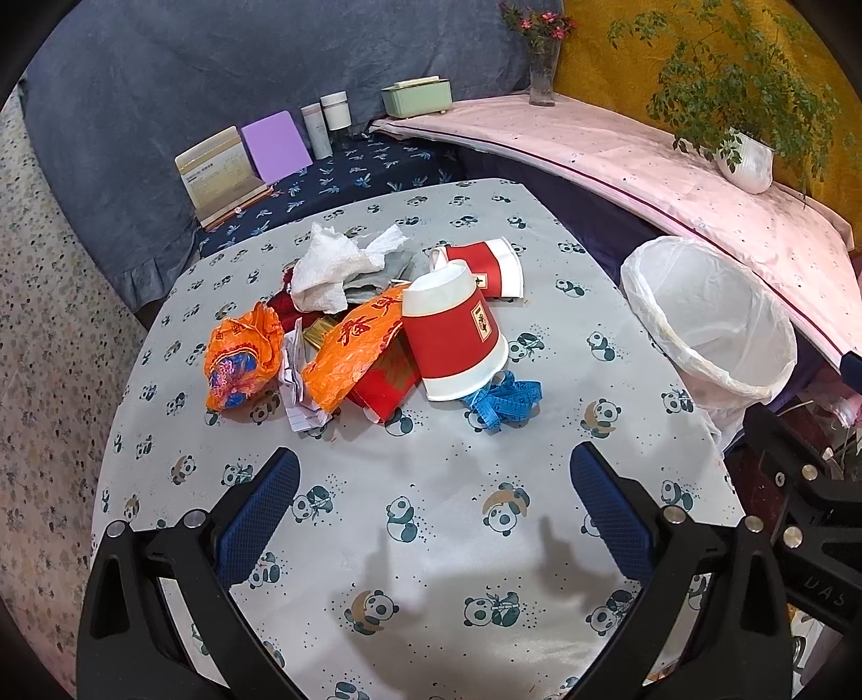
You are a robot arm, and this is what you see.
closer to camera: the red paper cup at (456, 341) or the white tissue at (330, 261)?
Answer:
The red paper cup
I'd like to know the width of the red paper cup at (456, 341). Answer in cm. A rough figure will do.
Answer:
6 centimetres
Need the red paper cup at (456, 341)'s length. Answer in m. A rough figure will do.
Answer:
0.09 metres
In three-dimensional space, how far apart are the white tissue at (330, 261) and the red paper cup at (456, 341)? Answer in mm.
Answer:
161 millimetres
